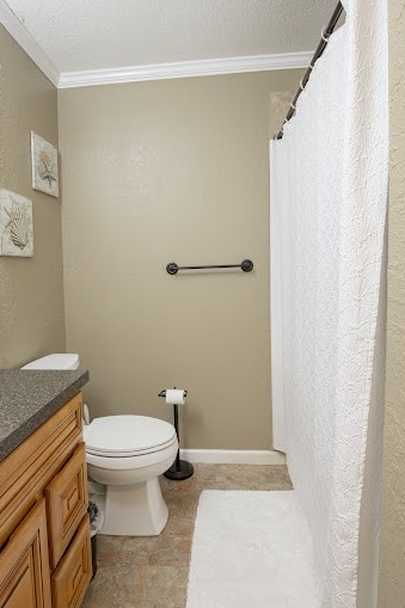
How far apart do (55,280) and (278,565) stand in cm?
176

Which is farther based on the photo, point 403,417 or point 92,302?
point 92,302

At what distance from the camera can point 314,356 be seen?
4.90ft

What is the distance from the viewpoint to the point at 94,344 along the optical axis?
7.48 ft

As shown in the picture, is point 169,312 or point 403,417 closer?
point 403,417

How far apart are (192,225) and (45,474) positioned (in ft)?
5.11

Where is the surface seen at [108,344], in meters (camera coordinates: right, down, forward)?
(-0.59, 0.25, 2.28)

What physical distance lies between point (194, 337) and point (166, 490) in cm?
84

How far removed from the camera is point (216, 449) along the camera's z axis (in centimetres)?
231

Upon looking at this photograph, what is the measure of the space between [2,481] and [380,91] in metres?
1.18

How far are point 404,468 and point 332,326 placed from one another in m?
0.56

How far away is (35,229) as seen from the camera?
74.2 inches

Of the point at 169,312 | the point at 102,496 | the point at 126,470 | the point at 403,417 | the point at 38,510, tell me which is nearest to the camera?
the point at 403,417

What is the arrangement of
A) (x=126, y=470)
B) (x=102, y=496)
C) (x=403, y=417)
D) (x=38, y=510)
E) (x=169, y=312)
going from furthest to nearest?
(x=169, y=312) > (x=102, y=496) > (x=126, y=470) > (x=38, y=510) > (x=403, y=417)

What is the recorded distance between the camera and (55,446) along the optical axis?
3.45 feet

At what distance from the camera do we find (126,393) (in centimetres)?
229

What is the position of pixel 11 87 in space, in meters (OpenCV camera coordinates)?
(-0.89, -1.01, 1.63)

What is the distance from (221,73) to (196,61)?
16 centimetres

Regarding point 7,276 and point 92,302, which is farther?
point 92,302

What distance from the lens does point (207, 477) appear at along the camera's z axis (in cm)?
216

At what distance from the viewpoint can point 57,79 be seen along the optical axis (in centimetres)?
211

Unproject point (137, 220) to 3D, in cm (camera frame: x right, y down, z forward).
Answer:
(-39, -51, 220)

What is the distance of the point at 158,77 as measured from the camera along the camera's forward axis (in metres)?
2.11
